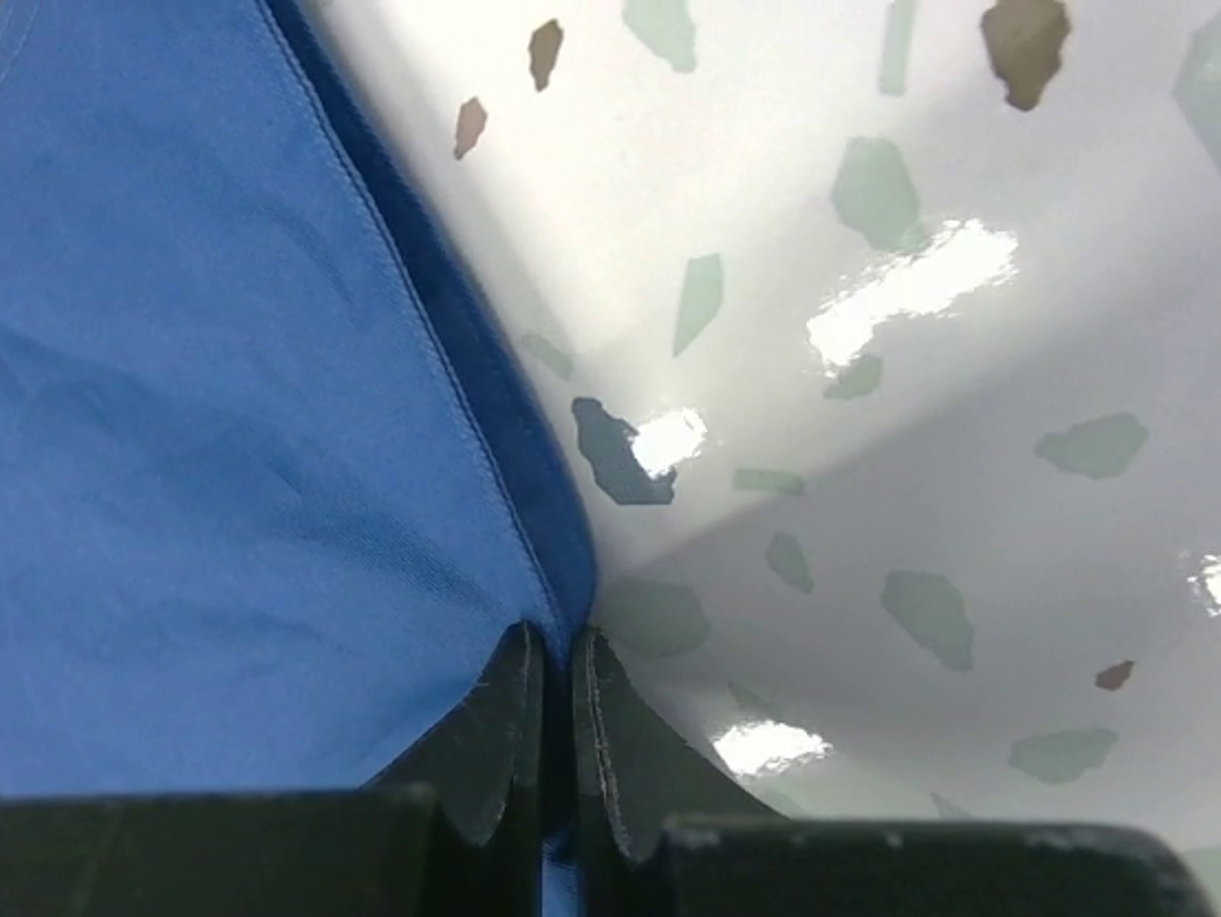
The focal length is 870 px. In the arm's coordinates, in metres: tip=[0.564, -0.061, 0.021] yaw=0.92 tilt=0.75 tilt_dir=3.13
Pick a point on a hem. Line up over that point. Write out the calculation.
Hem: pixel (556, 644)
Spot straight below the gripper: (568, 641)
Gap right in the picture ≈ 0.003 m
Gap up in the picture ≈ 0.004 m
Picture right, in the arm's axes = (cos(yaw), sin(yaw)) = (cos(0.92), sin(0.92)) = (0.606, 0.796)
Picture up, in the arm's axes = (-sin(yaw), cos(yaw)) = (-0.796, 0.606)
Move = gap right × picture right + gap up × picture up = 0.003 × (0.606, 0.796) + 0.004 × (-0.796, 0.606) = (-0.001, 0.005) m
Goal = tip + move = (0.564, -0.061) + (-0.001, 0.005) = (0.563, -0.056) m
Distance to move = √((-0.001)² + 0.005²) = 0.005 m
Lined up before the move (within 0.02 m)? 0.005 < 0.02, so yes
